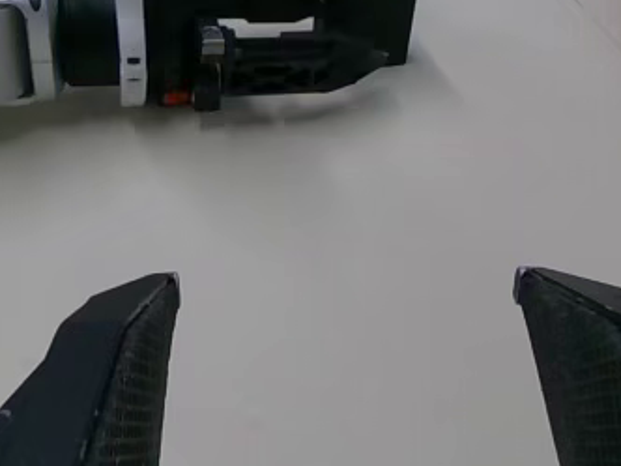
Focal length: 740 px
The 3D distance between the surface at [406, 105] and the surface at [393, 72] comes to 0.03 meters.
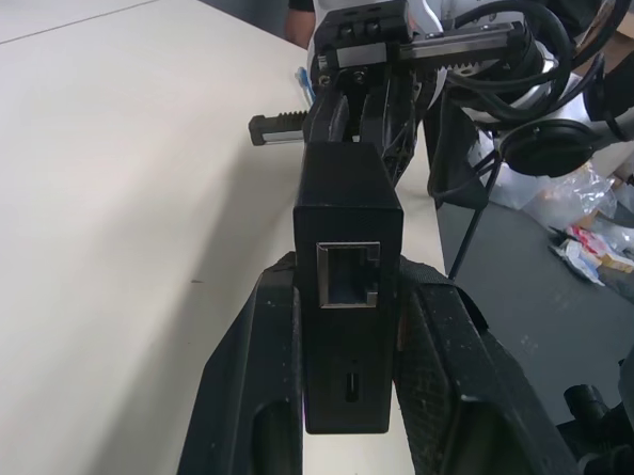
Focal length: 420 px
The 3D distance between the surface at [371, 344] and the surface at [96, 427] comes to 0.12 meters.
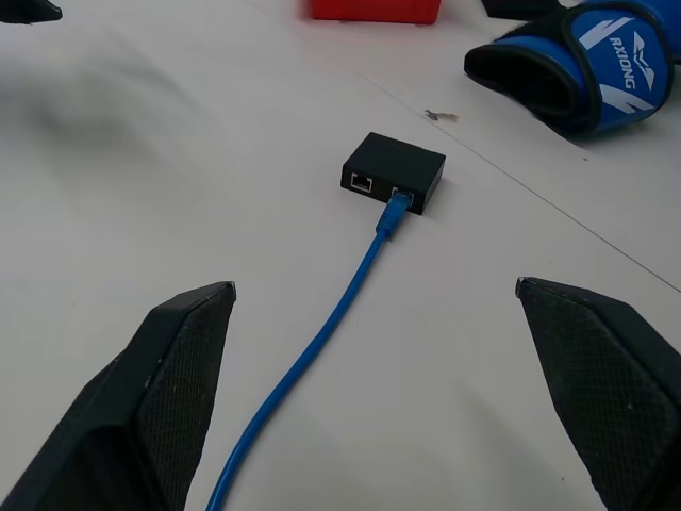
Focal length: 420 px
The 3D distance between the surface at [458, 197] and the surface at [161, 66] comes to 0.27 meters.
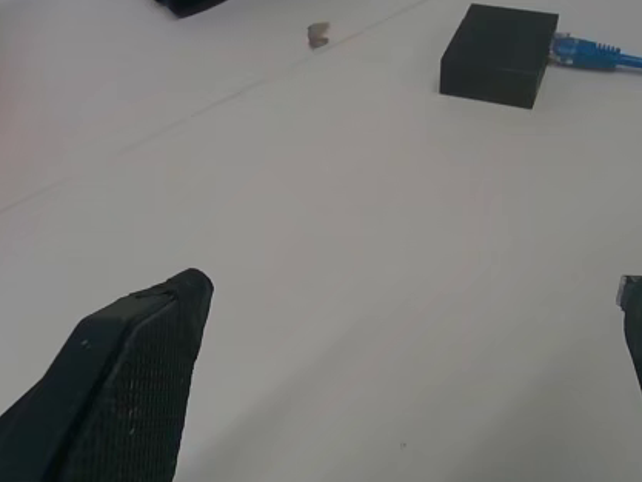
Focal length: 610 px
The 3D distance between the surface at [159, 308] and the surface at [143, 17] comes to 0.31 meters.
